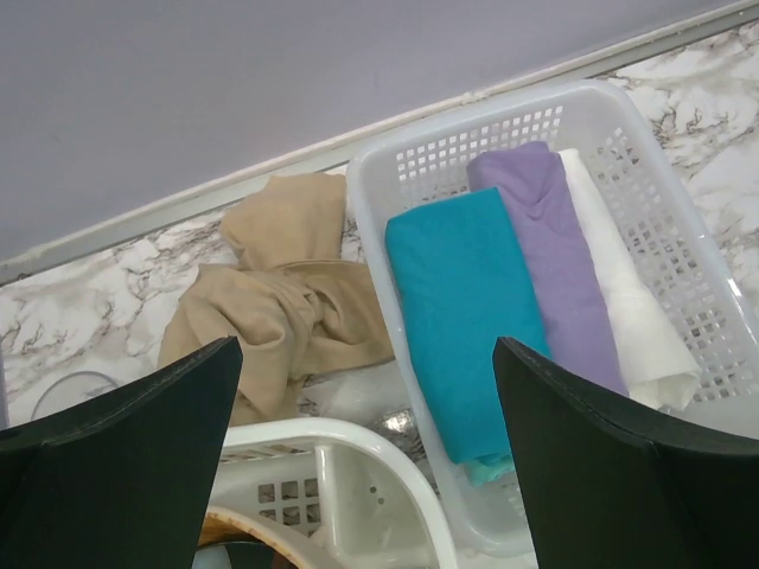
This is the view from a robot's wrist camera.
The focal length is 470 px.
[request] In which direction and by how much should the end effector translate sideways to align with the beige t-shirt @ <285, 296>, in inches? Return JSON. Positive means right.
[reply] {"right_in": -3.1}
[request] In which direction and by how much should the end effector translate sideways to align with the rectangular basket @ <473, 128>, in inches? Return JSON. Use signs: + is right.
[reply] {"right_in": 3.5}
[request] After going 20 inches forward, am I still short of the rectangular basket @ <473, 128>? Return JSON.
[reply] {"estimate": false}
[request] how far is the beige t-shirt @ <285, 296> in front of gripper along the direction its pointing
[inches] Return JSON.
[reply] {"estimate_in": 6.9}
